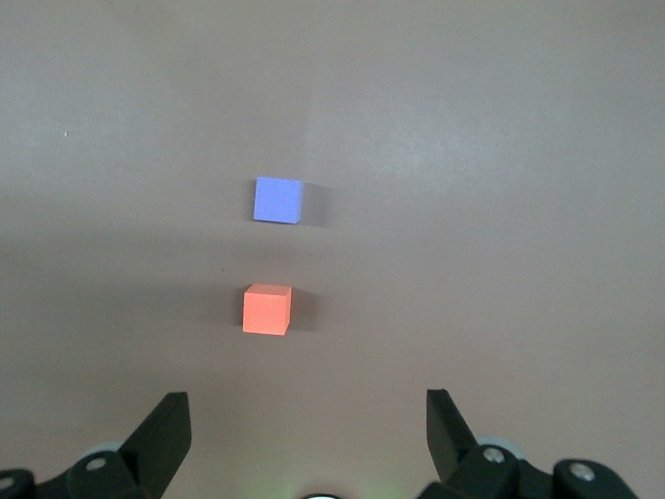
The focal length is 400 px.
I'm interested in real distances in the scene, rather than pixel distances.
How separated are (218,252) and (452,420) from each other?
1.843 feet

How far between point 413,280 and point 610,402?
390mm

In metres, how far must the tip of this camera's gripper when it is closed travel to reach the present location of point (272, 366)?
0.528

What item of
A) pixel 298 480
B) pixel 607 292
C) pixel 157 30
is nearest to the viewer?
pixel 157 30

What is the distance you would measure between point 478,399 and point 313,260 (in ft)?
1.176

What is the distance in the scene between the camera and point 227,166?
616mm

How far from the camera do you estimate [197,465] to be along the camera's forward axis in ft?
2.297

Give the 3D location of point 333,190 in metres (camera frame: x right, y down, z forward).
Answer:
(-0.003, -0.092, 0.616)

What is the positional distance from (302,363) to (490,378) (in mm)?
310

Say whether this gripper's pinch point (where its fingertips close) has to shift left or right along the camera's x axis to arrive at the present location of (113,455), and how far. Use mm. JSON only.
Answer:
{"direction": "left", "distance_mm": 48}

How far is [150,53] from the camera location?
1.945 feet

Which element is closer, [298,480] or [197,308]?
[197,308]

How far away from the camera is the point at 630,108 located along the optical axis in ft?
1.910

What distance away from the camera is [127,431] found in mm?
692

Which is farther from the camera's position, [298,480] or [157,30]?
[298,480]

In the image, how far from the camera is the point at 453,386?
26.02 inches

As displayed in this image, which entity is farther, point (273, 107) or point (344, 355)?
point (344, 355)

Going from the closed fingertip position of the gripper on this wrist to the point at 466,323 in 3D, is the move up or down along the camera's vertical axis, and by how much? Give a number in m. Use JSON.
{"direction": "down", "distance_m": 0.057}

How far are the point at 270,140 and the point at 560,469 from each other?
57.7 cm

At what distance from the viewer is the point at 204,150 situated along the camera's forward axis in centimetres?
61.3

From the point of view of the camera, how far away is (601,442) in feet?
2.192

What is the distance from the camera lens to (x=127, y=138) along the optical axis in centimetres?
61.4

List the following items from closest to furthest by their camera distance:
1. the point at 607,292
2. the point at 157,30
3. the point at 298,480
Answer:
the point at 157,30, the point at 607,292, the point at 298,480

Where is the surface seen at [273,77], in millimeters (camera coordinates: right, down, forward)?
(-91, -257, 592)

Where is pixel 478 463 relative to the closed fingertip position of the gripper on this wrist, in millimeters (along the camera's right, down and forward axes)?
(47, -6, -62)

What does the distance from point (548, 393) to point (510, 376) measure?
70mm

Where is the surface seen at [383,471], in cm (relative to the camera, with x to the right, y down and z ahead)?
(8.4, 38.1, 69.0)
